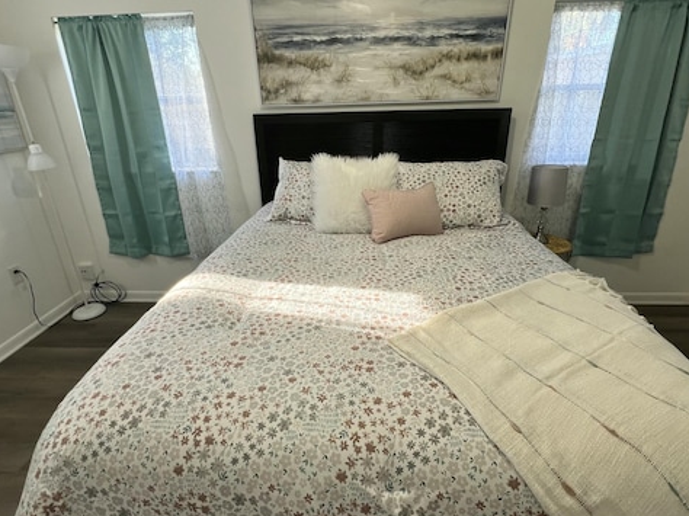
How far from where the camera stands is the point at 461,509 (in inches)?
28.7

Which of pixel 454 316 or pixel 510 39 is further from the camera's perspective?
pixel 510 39

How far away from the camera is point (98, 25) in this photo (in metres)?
2.20

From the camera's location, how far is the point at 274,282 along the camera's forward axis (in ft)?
4.63

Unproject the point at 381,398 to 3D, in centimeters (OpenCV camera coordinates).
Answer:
(9, 33, 85)

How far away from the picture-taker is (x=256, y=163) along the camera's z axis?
2.50 meters

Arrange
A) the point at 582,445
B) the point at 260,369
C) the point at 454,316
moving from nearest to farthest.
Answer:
the point at 582,445 < the point at 260,369 < the point at 454,316

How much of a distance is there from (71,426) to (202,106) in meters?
2.11

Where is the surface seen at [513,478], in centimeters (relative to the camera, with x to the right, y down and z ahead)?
(33, 43, 72)

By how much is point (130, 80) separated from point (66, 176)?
0.88 m

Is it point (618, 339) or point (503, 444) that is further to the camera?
point (618, 339)

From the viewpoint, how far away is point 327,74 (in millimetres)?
2266

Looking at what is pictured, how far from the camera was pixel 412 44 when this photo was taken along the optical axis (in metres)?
2.18

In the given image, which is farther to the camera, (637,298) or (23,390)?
(637,298)

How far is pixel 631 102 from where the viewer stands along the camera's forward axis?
2.19 metres

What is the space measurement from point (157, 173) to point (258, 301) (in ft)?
5.70

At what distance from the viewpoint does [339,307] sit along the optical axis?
1222mm

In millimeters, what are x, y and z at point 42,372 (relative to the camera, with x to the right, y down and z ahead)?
(-1746, 665, 2098)

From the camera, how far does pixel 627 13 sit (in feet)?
6.68

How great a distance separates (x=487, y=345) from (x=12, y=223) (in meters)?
2.90

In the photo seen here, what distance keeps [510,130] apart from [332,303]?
1.83 m

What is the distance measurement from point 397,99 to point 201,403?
2.07 m

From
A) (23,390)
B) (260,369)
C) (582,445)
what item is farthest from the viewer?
(23,390)
